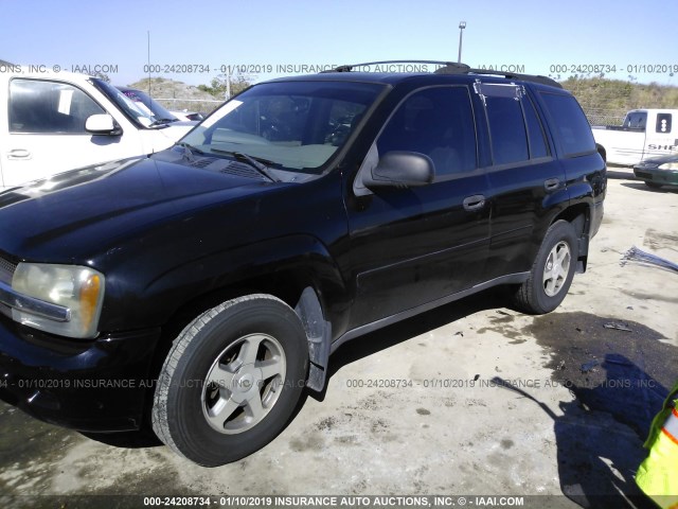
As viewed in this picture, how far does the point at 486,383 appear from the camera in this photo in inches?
142

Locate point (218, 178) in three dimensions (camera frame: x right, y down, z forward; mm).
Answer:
(-625, -393, 2918)

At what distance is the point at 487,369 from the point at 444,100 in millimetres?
1796

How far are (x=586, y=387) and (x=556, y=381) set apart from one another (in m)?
0.18

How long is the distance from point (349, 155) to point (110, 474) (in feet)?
6.40

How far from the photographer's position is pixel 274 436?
287 cm

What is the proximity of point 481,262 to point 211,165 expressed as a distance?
6.21 ft

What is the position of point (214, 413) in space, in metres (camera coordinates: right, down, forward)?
(-0.57, 0.73, 2.58)

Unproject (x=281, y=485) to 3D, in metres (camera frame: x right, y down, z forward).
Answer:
(-0.27, 1.07, 2.60)

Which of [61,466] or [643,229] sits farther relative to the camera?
[643,229]

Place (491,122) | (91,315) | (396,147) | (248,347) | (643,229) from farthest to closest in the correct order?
(643,229)
(491,122)
(396,147)
(248,347)
(91,315)

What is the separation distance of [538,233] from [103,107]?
14.5ft

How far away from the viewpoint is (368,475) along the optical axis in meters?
2.68

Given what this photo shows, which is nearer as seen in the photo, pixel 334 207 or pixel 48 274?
pixel 48 274

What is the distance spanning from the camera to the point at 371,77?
352 cm

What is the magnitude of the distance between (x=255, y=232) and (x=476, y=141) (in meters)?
1.83

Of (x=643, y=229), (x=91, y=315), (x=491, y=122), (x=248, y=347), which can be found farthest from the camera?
(x=643, y=229)

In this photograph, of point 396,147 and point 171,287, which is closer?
point 171,287

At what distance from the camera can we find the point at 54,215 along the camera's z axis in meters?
2.54

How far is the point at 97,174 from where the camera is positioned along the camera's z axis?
10.5 ft

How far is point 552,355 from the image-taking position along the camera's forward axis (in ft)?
13.2

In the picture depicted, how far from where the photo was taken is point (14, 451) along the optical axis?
279 cm

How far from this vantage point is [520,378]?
3686 millimetres
